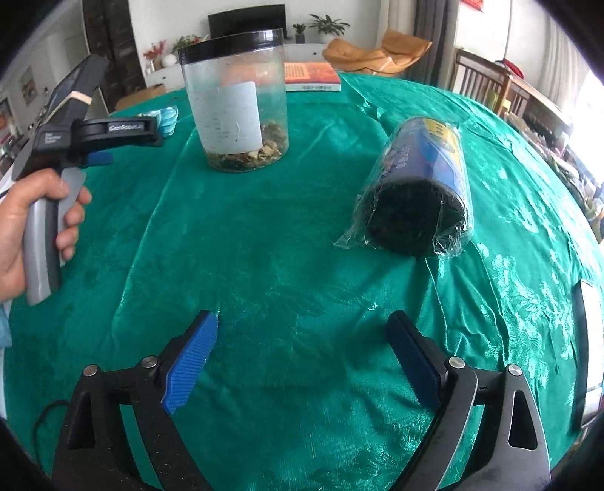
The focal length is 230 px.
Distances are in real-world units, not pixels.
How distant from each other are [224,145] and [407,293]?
6.68 inches

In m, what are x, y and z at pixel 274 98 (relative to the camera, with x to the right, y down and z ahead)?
(-0.019, -0.117, 0.153)

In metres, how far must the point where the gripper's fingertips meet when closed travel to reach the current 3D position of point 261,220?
0.07

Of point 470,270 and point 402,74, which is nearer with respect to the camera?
point 470,270

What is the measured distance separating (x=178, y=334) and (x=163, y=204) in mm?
115

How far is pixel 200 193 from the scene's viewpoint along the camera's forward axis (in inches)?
6.97

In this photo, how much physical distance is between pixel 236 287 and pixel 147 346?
6.6 cm

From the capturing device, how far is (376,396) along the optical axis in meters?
0.09

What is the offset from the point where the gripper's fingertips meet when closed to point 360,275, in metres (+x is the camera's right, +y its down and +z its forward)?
(0.034, -0.022, 0.001)

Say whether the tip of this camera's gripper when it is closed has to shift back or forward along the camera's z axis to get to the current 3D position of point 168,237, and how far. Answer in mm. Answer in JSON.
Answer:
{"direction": "forward", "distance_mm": 22}

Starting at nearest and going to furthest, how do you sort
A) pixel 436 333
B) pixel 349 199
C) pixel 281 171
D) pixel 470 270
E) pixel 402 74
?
pixel 436 333 → pixel 470 270 → pixel 349 199 → pixel 281 171 → pixel 402 74

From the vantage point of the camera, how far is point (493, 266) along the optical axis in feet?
0.42

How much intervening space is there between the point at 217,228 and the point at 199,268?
0.107ft

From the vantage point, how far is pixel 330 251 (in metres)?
0.14

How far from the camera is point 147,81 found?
1834 mm

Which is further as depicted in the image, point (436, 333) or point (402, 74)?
point (402, 74)

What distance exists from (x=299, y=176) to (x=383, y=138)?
4.45 inches

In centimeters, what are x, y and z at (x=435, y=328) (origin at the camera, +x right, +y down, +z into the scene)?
(7.5, 4.3, 10.8)

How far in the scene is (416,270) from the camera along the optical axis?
0.13 meters

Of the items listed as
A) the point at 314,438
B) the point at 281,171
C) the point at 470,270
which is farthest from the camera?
the point at 281,171

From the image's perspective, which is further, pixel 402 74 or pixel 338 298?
pixel 402 74

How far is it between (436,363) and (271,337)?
7.8 centimetres

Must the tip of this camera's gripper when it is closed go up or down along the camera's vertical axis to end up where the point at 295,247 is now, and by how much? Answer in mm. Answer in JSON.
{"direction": "up", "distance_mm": 38}

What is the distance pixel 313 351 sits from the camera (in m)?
0.11

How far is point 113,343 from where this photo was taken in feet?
0.34

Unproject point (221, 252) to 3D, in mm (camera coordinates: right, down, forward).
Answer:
(-49, 2, 142)

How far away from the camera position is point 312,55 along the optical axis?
1881mm
